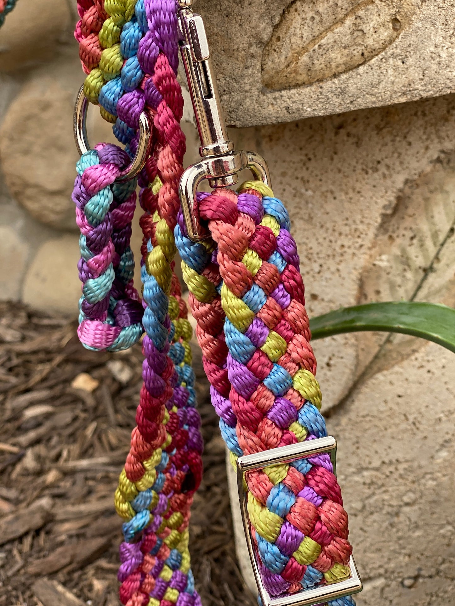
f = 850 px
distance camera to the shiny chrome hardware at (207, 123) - 0.27 meters
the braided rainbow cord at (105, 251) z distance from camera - 0.29 meters
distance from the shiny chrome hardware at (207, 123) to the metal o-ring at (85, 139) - 0.05 meters
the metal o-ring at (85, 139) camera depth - 0.30 meters
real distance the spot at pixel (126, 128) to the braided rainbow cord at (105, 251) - 0.04 meters
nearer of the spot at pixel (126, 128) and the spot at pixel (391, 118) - The spot at pixel (126, 128)
